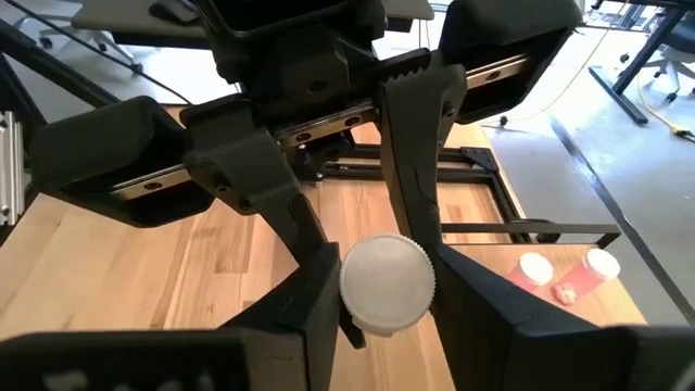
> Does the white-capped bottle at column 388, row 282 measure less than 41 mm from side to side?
Yep
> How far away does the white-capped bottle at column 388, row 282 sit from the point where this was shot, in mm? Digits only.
94
